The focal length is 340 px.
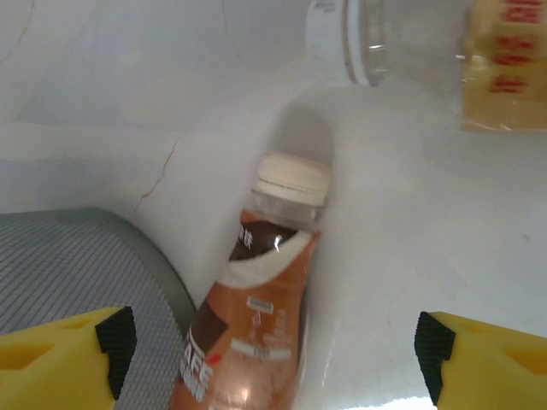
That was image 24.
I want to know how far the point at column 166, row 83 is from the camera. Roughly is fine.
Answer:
roughly 0.20 m
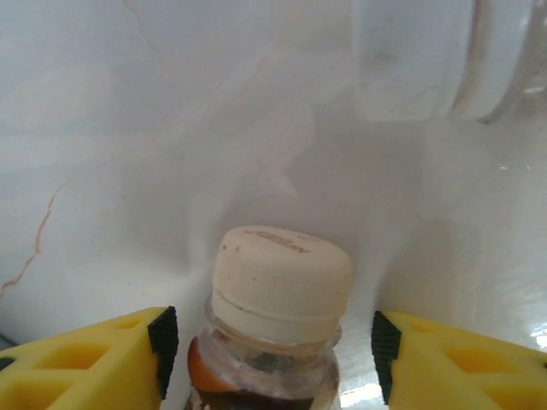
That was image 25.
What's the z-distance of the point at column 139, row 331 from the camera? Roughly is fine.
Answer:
roughly 0.07 m
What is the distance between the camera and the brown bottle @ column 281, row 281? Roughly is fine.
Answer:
roughly 0.07 m
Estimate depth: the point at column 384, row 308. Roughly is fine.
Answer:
roughly 0.09 m
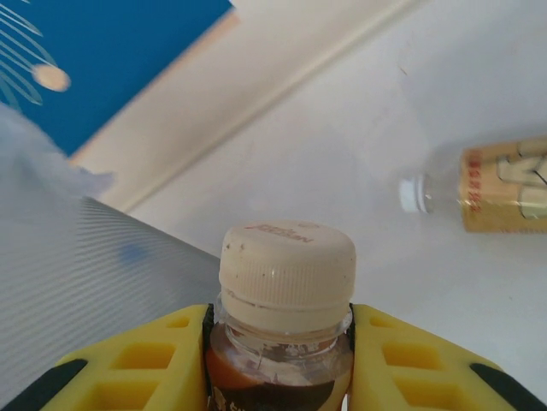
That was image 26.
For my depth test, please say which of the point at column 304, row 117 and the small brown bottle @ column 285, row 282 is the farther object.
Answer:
the point at column 304, row 117
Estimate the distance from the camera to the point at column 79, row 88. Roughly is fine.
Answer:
roughly 0.43 m
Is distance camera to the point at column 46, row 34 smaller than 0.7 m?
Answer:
yep
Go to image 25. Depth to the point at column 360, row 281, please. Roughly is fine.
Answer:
roughly 0.09 m
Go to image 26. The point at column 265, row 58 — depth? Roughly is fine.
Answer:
roughly 0.45 m
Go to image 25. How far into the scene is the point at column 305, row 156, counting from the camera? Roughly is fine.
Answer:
roughly 0.09 m
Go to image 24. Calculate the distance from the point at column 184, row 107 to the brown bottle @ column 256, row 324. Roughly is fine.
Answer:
roughly 0.13 m
